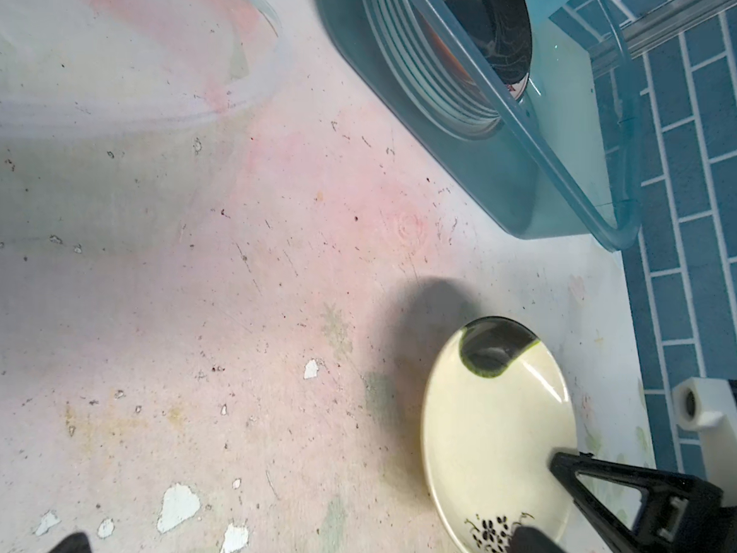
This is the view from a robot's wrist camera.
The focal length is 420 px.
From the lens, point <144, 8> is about two hundred twenty millimetres away.
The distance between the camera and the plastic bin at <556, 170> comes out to three hundred twenty-eight millimetres.
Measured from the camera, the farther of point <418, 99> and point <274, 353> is point <418, 99>.
